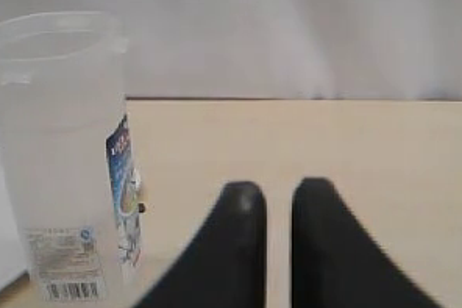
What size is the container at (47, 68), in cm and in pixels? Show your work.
Physical size ≈ 17.6 cm
Opposite edges: (35, 14), (122, 306)
Size in the image = √((122 − 35)² + (306 − 14)²) = 305 px
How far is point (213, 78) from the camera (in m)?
0.732
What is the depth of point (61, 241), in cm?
42.3
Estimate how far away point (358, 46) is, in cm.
69.4
